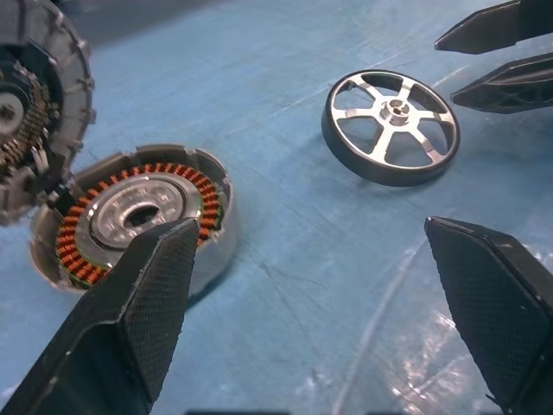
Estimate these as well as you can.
1. what is distance between point (500, 351) and the housing seen at (138, 217)
[inches] Leave out the unit.
5.9
2. what is distance between point (269, 253) and point (204, 235)
[inches] Leave out the unit.
1.5
3. what is distance between point (390, 45) and point (315, 332)
[inches] Leave out the unit.
12.0
4. what is distance between point (170, 302) and point (43, 96)
[inches] Leave out the unit.
4.4
5. ok so point (170, 302) and point (315, 332), which one is further away from the camera in this shot
point (315, 332)
6. please estimate depth for the housing seen at (138, 217)
[inches] Leave out the unit.
6.5
7. For my depth test, please say which of point (500, 351) and point (269, 253) is the farther object.
point (269, 253)
